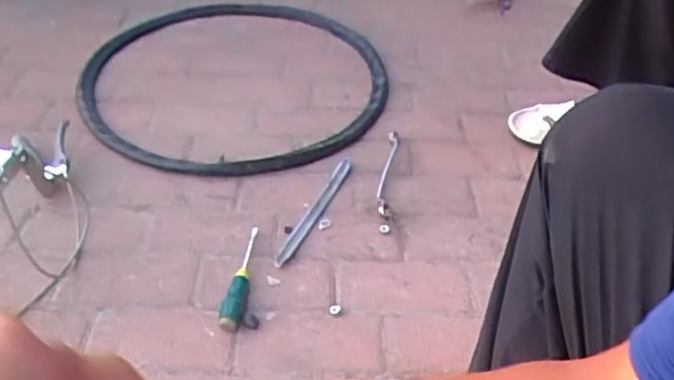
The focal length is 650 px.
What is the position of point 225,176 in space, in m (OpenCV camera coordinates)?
(-0.187, -0.023, 1.083)

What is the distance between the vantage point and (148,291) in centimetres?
91.7

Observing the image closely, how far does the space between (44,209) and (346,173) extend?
49.4 cm

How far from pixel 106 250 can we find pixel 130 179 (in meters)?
0.148

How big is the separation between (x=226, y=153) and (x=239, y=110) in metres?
0.078

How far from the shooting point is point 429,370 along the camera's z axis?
84.6 centimetres

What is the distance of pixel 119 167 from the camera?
1.087 meters

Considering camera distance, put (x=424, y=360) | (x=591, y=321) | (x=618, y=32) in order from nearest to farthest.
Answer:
1. (x=591, y=321)
2. (x=424, y=360)
3. (x=618, y=32)

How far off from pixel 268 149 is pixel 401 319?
1.328ft

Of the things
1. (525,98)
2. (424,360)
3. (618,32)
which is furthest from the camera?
(525,98)

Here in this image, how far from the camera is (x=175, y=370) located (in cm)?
84.3

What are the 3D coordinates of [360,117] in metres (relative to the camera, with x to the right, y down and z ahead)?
(0.042, -0.131, 1.167)

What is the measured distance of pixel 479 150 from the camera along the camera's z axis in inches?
45.43

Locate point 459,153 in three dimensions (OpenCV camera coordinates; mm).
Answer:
(219, -65, 1152)

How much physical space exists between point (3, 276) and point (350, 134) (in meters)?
0.589

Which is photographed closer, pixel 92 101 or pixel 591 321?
pixel 591 321

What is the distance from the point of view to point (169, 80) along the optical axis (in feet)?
4.110

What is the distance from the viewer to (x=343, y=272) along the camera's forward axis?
947mm

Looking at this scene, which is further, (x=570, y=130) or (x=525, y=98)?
(x=525, y=98)

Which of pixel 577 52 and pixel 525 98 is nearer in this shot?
pixel 577 52

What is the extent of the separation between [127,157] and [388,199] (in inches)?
17.77

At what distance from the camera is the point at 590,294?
43.3 centimetres

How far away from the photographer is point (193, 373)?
835 millimetres
